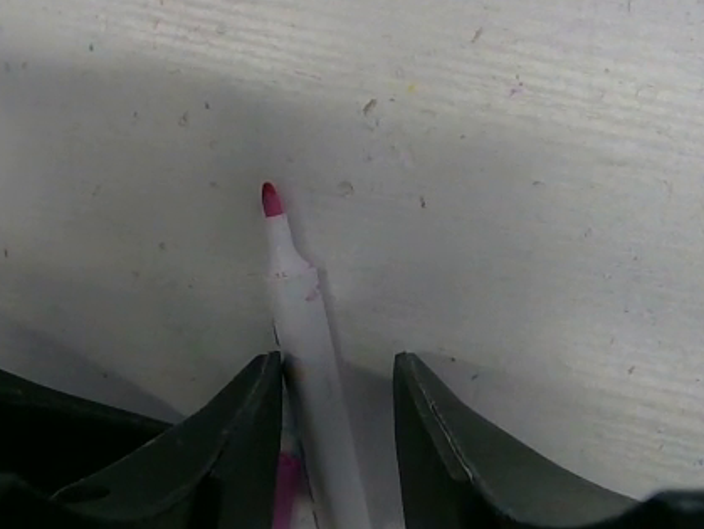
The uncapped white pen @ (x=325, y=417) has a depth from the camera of 6.0 inches.
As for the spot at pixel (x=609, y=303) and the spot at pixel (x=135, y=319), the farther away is the spot at pixel (x=135, y=319).
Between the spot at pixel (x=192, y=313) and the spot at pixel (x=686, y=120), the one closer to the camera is the spot at pixel (x=686, y=120).
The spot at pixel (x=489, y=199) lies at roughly 5.6 inches from the camera.
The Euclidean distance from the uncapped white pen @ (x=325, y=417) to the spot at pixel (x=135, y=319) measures 2.1 inches.
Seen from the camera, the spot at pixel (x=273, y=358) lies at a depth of 5.5 inches.
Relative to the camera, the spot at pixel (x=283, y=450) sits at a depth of 6.3 inches.
